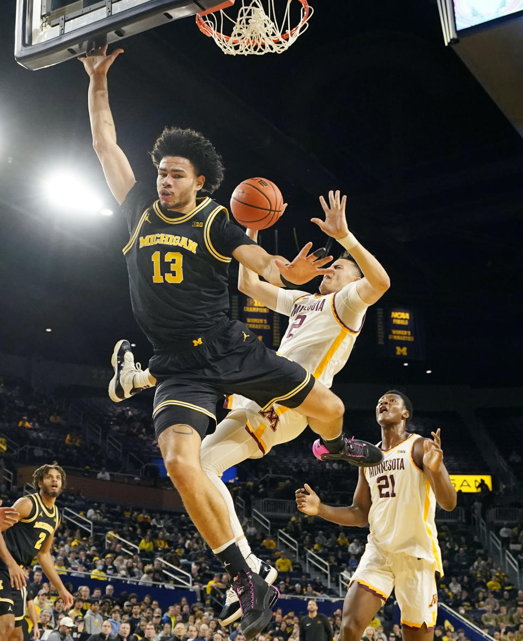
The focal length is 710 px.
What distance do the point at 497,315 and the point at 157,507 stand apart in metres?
13.9

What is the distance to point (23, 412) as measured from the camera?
72.8ft

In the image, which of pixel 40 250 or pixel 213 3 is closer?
pixel 213 3

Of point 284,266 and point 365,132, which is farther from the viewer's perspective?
point 365,132

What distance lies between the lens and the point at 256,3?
252 inches

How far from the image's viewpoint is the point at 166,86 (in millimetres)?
12023

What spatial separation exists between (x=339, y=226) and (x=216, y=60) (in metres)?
9.14

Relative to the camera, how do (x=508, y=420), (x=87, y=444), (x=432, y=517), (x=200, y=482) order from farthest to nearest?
(x=508, y=420) > (x=87, y=444) > (x=432, y=517) > (x=200, y=482)

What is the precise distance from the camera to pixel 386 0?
39.3ft

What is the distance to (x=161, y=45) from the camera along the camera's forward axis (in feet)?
36.7

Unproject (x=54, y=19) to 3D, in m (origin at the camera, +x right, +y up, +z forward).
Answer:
(-1.49, 2.17, 5.10)

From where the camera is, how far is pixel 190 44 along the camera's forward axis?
12219mm

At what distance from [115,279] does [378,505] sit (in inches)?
677

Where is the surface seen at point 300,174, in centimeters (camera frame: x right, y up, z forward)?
(85, 315, 1520)

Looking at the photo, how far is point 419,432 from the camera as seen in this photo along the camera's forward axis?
28.4 m

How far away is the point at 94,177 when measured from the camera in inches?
601

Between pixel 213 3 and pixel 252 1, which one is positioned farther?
pixel 252 1

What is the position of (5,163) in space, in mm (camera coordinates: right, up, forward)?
(-5186, 3192, 14336)

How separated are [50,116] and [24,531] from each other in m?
8.74

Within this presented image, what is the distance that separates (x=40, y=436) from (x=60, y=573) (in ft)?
29.1

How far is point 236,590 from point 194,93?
9.99 metres

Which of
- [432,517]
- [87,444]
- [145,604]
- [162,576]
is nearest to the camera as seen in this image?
[432,517]

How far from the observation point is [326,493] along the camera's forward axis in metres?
24.0
